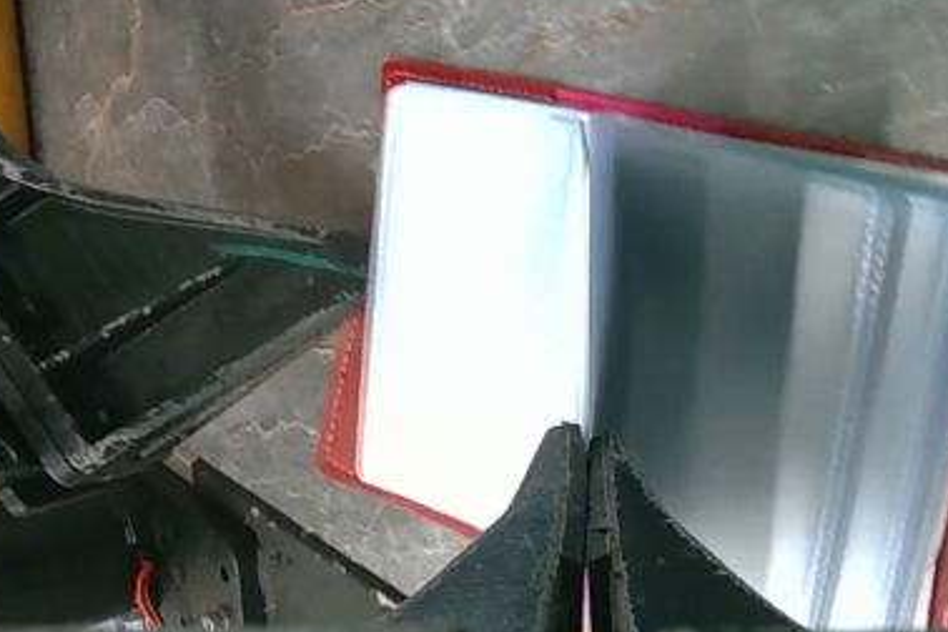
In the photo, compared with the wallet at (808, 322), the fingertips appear lower.
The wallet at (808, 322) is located 4 centimeters from the end effector's fingertips.
